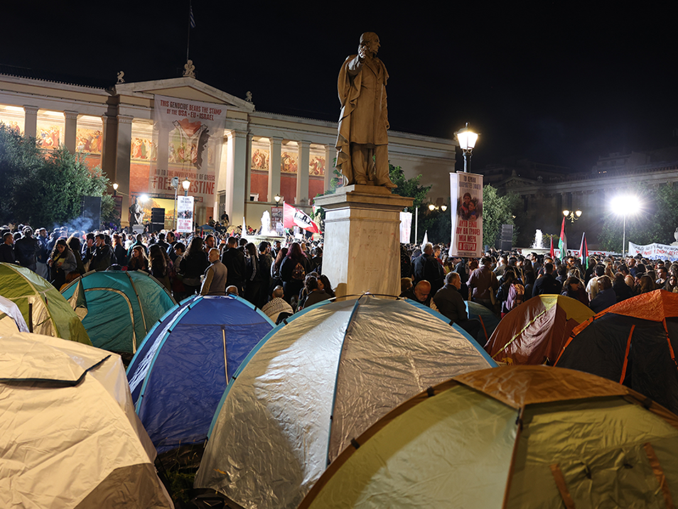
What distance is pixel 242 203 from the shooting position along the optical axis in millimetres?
51325

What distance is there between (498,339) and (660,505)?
6.07 meters

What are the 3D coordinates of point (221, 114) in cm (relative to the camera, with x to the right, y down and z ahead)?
(-966, -1160, 4519)

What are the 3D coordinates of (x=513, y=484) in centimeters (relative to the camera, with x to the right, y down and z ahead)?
(80, 105, 241)

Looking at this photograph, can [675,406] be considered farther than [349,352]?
Yes

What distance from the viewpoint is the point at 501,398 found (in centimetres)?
264

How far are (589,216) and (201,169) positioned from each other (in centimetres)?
4984

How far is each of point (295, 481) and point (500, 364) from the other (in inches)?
153

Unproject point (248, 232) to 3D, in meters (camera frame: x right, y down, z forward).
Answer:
(-5.82, -1.44, 35.06)

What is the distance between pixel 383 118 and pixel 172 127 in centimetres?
3882

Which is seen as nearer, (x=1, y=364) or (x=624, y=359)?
(x=1, y=364)

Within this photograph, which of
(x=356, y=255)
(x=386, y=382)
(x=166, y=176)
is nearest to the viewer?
(x=386, y=382)

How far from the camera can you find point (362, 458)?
119 inches

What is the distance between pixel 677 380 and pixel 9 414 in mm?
6264

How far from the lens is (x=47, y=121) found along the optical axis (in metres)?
48.9

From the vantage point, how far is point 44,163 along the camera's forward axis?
3669cm

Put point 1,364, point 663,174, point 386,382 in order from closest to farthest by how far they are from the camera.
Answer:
point 1,364
point 386,382
point 663,174

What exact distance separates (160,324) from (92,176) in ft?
128

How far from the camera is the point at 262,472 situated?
4292 millimetres

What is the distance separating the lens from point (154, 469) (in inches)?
143

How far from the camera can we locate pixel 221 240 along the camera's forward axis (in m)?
19.2

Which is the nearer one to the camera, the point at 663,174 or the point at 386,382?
the point at 386,382

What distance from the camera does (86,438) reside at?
11.5ft
